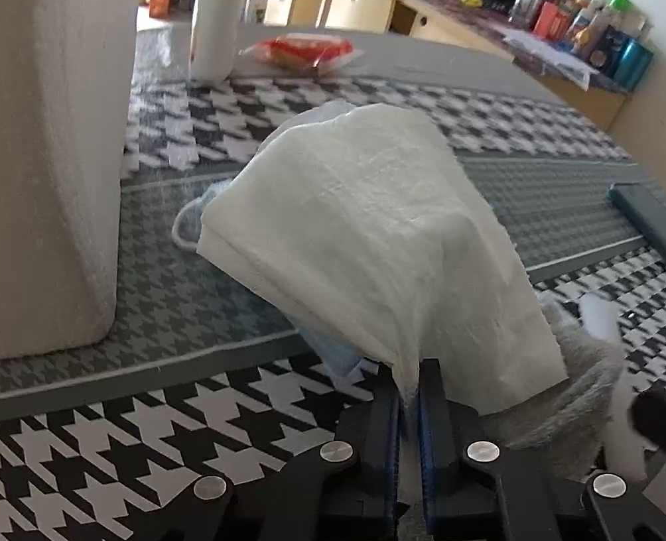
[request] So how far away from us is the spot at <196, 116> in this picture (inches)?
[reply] 10 in
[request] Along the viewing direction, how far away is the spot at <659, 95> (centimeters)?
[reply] 77 cm
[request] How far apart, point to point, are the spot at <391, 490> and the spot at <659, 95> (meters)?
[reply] 1.22 m
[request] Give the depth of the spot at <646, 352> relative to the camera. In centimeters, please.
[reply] 18 cm
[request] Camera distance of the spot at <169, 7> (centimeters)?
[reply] 248 cm
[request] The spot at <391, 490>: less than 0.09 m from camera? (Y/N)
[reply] Y
